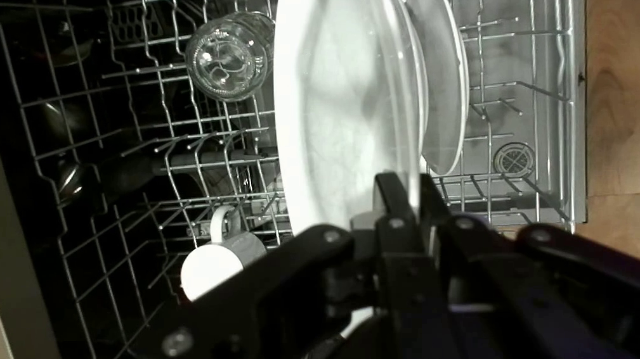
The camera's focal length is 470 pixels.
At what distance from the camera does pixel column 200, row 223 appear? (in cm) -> 67.6 cm
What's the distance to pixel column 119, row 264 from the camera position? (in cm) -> 61.7 cm
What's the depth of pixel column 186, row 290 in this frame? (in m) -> 0.576 m
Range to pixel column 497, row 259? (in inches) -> 4.1 in
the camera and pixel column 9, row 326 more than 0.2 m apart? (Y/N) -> Y
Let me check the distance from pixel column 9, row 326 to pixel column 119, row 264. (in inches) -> 10.6 in
